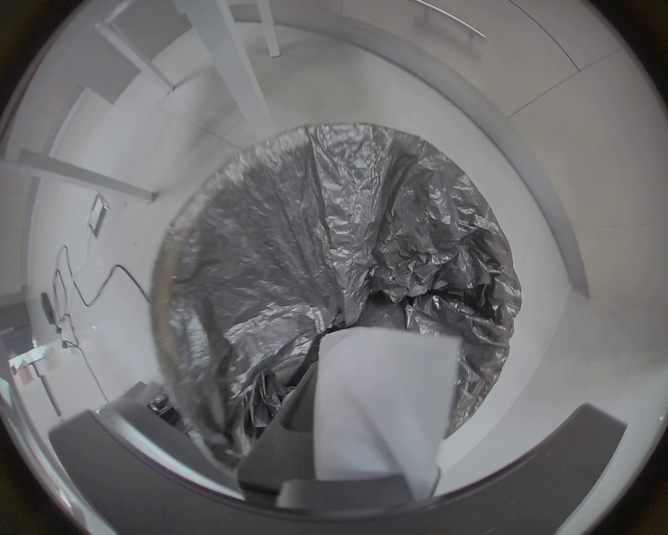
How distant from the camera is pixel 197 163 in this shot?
29.3 cm

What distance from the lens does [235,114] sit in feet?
0.956

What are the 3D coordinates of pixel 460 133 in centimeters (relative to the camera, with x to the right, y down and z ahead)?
(32.2, -34.0, 32.7)

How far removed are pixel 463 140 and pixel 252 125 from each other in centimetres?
49.5

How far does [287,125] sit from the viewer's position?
11.96 inches

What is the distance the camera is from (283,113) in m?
0.301

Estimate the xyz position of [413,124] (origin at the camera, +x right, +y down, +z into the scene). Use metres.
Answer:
(0.182, -0.323, 0.320)

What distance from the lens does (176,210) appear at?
0.976ft

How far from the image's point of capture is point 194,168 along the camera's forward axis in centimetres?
29.3

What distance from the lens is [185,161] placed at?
0.952ft

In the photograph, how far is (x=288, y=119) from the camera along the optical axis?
0.303 m

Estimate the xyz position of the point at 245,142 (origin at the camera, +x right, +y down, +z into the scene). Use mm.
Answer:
(-179, -255, 298)

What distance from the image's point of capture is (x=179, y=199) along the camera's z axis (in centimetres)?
29.5
